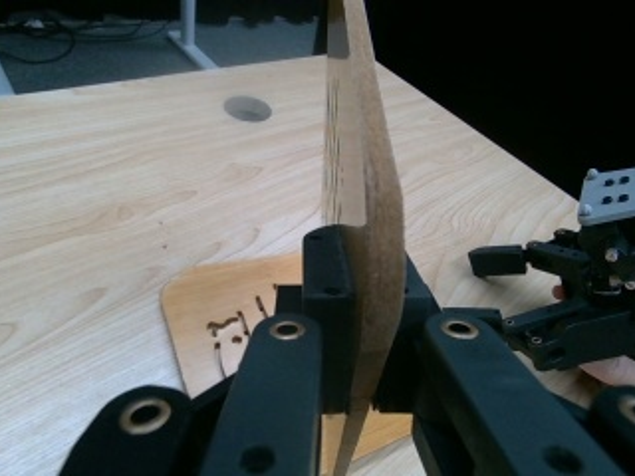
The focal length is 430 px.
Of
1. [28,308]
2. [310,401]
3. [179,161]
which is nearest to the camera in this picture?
[310,401]

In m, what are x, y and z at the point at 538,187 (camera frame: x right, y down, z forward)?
(0.239, -0.055, 0.472)

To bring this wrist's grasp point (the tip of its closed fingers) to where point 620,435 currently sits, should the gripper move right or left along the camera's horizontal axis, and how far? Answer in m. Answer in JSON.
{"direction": "right", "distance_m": 0.031}

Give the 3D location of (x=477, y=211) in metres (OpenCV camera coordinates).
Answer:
(0.152, -0.026, 0.415)

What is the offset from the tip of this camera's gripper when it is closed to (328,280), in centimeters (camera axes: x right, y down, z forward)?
(-0.4, 0.2, -2.7)

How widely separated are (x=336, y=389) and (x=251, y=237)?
246 millimetres

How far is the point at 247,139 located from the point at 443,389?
0.365 m

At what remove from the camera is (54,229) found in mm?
281

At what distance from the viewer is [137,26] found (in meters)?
1.712

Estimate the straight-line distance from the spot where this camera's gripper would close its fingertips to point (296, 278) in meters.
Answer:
0.184

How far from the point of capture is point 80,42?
1521mm

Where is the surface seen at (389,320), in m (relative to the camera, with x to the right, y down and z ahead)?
(0.012, 0.013, 0.070)

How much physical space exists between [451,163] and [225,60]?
151.2 centimetres

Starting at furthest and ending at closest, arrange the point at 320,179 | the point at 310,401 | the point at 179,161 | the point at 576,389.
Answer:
the point at 320,179
the point at 179,161
the point at 576,389
the point at 310,401

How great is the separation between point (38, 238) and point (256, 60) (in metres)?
1.692

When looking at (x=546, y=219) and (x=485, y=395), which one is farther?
(x=546, y=219)

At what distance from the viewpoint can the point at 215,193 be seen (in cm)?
34.3

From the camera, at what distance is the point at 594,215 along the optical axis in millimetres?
226

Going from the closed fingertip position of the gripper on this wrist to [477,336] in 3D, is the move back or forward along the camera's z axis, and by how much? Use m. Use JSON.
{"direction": "back", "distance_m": 0.040}

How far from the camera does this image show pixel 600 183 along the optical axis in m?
0.247

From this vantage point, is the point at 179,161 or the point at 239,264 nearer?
the point at 239,264

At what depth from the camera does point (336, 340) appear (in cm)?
8.1

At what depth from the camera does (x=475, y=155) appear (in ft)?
1.596

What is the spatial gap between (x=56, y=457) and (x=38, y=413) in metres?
0.024

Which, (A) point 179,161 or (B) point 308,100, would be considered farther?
(B) point 308,100

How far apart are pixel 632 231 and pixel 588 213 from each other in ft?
0.078

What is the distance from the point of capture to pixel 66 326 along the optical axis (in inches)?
9.42
